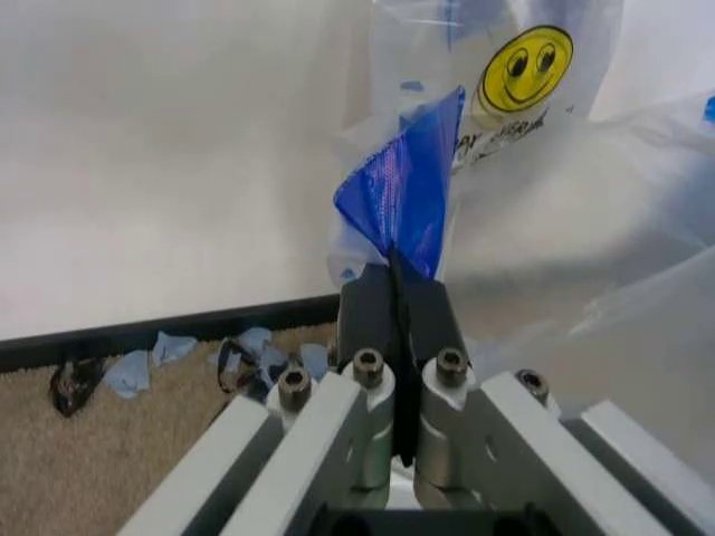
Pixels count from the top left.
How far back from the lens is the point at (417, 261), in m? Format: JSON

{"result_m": 0.137}

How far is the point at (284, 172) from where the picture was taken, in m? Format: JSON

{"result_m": 0.410}

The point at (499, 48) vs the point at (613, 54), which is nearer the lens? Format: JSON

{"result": "point at (499, 48)"}

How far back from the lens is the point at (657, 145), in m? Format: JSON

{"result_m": 0.561}

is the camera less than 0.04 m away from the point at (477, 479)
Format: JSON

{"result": false}

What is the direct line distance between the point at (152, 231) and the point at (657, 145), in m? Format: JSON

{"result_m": 0.725}

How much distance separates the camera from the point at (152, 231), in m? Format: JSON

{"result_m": 0.410}

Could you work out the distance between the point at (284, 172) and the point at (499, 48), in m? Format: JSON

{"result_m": 0.236}

